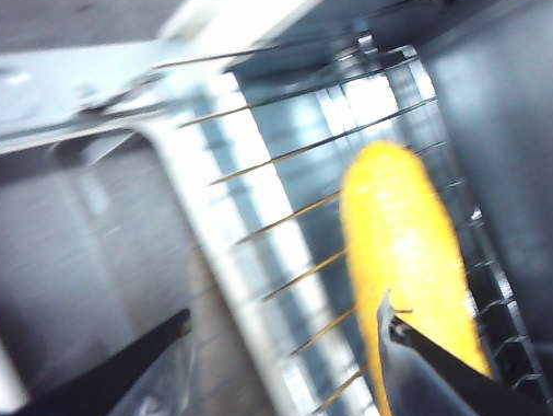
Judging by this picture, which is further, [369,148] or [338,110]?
[338,110]

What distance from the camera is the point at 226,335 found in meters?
0.24

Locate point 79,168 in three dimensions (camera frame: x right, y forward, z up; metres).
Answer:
(-0.085, 0.217, 0.017)

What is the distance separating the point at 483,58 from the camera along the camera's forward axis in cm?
33.1

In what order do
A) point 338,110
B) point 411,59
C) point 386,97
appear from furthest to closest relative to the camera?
1. point 411,59
2. point 386,97
3. point 338,110

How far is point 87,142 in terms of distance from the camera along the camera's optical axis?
22.2 centimetres

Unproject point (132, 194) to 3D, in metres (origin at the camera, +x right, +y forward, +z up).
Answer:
(-0.066, 0.230, 0.006)

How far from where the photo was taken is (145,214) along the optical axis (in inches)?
9.14

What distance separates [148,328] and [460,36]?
27.5cm

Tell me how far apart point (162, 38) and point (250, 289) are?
133 mm

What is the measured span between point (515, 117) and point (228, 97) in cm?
20.1

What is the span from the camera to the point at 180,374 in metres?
0.12

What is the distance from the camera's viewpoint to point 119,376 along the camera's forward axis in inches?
3.63

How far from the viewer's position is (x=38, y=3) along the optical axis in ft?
0.74

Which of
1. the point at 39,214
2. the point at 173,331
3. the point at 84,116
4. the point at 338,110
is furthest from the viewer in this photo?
the point at 338,110

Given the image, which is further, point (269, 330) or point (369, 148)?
point (269, 330)

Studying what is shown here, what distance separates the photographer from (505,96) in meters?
0.33

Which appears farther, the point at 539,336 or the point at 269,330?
the point at 539,336

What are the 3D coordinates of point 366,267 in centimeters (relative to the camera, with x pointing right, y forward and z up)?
(3.8, 20.7, -2.5)

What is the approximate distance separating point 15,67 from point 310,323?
17.5cm

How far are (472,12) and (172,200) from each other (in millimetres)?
227

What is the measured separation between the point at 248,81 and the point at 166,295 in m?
0.11

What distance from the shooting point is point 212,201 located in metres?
0.24
